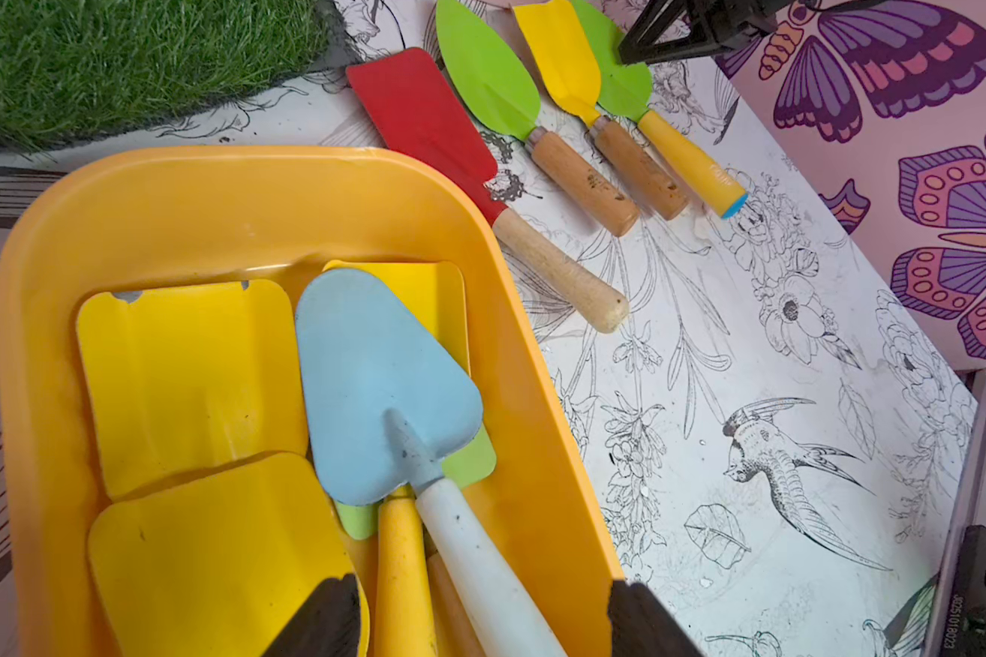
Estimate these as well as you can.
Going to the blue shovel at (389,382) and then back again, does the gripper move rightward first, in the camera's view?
no

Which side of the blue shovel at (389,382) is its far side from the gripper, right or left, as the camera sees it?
left

